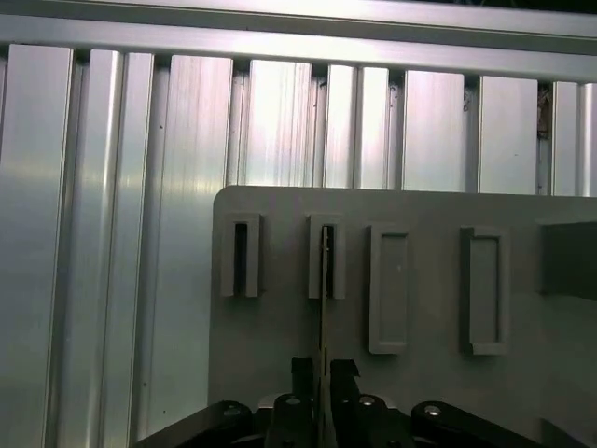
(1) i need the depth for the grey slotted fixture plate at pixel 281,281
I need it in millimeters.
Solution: Approximately 175 mm
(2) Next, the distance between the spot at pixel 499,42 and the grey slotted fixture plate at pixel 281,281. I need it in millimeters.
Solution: Approximately 170 mm
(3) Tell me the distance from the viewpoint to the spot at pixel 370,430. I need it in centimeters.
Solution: Approximately 9 cm
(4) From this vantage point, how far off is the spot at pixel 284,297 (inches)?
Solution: Approximately 7 in
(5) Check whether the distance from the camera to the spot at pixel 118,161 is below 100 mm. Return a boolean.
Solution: False
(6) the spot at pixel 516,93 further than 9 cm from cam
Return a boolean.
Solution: True
